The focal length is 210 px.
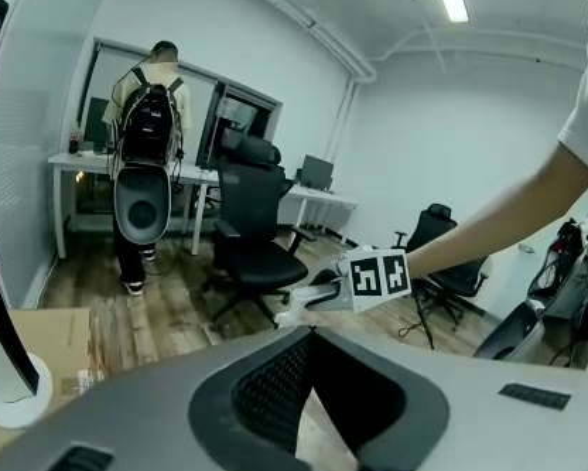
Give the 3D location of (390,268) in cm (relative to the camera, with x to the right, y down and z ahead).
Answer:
(13.2, 4.6, 27.3)

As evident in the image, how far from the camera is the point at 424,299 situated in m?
2.262

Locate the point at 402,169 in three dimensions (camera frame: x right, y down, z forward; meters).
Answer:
(1.577, -0.974, 2.800)

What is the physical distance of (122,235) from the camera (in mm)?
1187

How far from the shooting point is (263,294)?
5.662 feet

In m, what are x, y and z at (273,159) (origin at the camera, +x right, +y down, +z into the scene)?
(-0.157, -0.562, 1.519)

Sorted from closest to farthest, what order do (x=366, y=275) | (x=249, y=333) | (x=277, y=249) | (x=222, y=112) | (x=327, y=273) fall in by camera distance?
(x=366, y=275) < (x=327, y=273) < (x=249, y=333) < (x=277, y=249) < (x=222, y=112)

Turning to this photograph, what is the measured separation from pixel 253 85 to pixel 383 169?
2.183 m

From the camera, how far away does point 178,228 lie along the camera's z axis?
7.803 feet

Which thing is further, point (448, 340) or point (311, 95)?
point (311, 95)

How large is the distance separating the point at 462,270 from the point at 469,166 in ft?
4.383

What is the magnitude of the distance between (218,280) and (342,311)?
1071 millimetres

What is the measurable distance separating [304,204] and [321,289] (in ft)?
7.433

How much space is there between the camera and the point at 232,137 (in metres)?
2.381

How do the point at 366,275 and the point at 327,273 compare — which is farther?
the point at 327,273

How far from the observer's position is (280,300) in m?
1.719

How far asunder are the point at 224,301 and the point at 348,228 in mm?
2568

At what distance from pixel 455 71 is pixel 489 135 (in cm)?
108.8

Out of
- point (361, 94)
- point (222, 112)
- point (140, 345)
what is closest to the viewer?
point (140, 345)

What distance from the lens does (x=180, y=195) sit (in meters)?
2.492

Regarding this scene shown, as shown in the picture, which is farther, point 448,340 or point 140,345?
point 448,340

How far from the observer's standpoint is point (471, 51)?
1762mm

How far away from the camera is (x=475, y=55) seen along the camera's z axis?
1.753m
